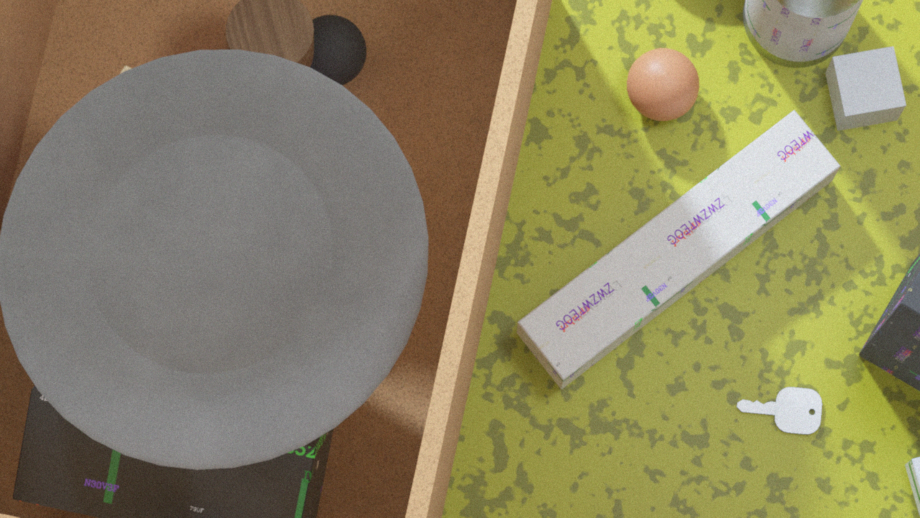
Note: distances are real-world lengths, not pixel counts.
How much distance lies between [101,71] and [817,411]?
46.8cm

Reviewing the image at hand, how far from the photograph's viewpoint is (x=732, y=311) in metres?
1.668

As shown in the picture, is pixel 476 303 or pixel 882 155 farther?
pixel 882 155

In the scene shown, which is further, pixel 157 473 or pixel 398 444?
pixel 398 444

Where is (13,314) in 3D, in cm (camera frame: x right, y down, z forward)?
(-22.7, 2.8, 144.6)

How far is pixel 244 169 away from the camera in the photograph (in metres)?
1.471

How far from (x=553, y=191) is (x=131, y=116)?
33.0 centimetres

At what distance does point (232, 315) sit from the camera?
1490mm

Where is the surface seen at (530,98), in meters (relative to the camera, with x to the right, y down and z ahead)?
(0.042, -0.095, 1.689)

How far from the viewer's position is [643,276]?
163.3cm

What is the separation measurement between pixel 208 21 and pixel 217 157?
253 mm

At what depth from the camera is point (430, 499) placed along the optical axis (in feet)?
4.709

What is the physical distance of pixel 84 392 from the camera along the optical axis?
147.0 cm

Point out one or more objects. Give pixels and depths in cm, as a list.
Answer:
- box [677,250]: 163.6 cm
- ball [338,48]: 165.4 cm

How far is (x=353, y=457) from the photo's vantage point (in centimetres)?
165.0

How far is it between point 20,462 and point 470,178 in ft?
1.048

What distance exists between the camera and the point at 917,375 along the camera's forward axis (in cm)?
162.3
